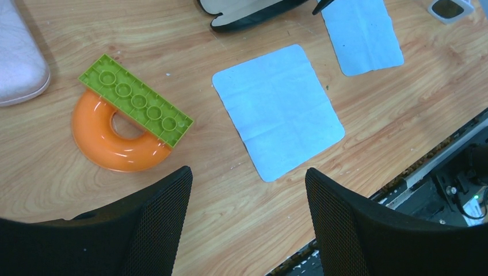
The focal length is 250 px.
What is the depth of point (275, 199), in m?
0.28
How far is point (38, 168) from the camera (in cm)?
21.0
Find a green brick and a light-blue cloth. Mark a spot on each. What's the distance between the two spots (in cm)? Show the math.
Green brick: pixel (107, 79), depth ≈ 21.6 cm
Light-blue cloth: pixel (270, 90), depth ≈ 30.0 cm
Offset in the image plane ≈ 15.0 cm
Depth offset = 30.0 − 21.6 = 8.4 cm
Straight-line distance = √(offset in the image plane² + depth offset²) = √(15.0² + 8.4²) = 17.2 cm
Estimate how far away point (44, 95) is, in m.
0.22
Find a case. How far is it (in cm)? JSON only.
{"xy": [24, 68], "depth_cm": 19.4}
